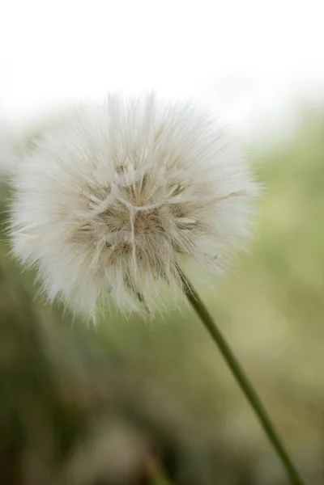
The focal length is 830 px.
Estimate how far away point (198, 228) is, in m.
0.134
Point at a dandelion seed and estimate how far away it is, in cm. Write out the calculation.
Position in the image: (130, 203)
Edges: (15, 249), (241, 157)
Span in pixels = sqrt((241 - 15)^2 + (249 - 157)^2) = 244 px
Actual span ≈ 3.9 cm
Depth = focal length * actual span / span in pixels = 830 * 3.9 / 244 = 13.3 cm
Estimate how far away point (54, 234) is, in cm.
13.3
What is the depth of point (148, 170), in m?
0.130
